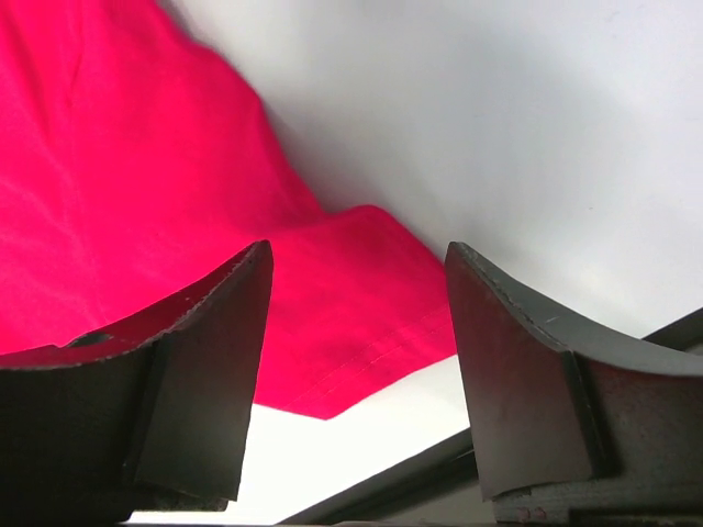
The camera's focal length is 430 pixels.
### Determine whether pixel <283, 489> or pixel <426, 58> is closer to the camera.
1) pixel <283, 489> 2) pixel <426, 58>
2) pixel <426, 58>

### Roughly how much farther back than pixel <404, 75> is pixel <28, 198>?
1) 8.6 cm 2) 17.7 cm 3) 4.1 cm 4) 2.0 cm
1) 8.6 cm

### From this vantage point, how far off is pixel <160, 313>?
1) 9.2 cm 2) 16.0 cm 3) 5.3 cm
1) 9.2 cm

